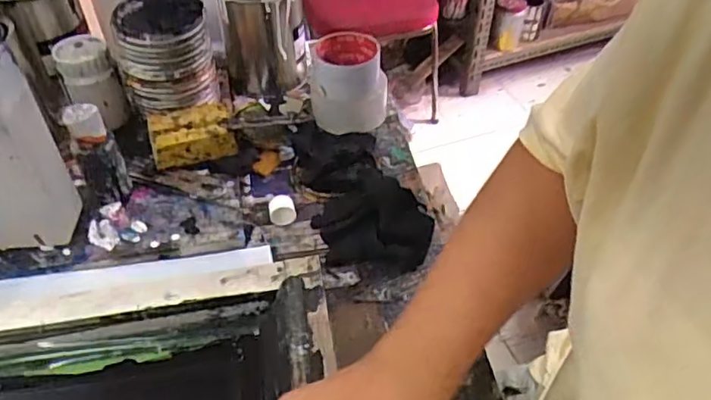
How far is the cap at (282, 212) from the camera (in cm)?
61.7
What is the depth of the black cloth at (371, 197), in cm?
63.6
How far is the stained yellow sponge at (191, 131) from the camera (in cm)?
67.8
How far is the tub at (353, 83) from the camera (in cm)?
74.1
